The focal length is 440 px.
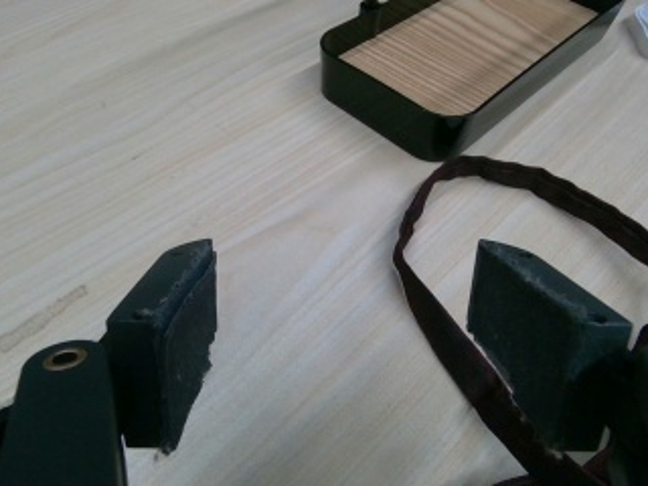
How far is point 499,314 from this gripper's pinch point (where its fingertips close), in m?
0.039

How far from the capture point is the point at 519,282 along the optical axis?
0.086 meters

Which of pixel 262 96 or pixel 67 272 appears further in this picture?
pixel 262 96

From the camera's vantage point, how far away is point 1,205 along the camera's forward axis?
0.208 m

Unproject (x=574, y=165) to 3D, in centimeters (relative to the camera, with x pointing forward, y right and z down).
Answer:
(23.7, 13.2, -4.1)

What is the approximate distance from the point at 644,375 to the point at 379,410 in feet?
0.354

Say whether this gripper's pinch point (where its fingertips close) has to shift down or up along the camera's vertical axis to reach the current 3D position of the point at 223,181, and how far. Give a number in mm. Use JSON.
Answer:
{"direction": "up", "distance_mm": 39}

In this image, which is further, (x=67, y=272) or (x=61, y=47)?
(x=61, y=47)

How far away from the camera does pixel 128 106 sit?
9.92 inches

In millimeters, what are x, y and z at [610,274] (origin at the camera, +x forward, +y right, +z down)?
(198, 126, 14)

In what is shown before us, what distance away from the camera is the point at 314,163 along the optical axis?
23.1 cm

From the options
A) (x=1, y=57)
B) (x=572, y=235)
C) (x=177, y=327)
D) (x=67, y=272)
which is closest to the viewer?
(x=177, y=327)

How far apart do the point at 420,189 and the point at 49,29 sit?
0.913ft

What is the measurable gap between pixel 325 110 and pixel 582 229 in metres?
0.147

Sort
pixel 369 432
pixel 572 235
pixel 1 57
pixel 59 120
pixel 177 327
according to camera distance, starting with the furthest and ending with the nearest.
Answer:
pixel 1 57, pixel 59 120, pixel 572 235, pixel 369 432, pixel 177 327

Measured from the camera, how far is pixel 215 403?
0.160 m

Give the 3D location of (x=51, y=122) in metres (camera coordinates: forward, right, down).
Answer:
(0.242, -0.155, -0.068)

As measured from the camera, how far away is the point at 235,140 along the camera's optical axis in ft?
0.781

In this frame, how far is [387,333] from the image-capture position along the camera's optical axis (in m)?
0.178

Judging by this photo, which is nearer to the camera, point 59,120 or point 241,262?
point 241,262

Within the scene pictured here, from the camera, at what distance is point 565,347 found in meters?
0.073

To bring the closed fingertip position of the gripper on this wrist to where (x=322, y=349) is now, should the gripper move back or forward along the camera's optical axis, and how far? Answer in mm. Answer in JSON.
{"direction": "forward", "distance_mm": 60}

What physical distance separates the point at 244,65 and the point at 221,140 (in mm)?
69

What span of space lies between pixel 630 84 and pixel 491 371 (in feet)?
0.747

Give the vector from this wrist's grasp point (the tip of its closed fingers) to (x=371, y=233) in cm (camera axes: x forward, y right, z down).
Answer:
(9.2, 1.7, -1.2)

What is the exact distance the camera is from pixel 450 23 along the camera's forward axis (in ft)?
0.967

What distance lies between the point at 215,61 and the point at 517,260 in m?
0.248
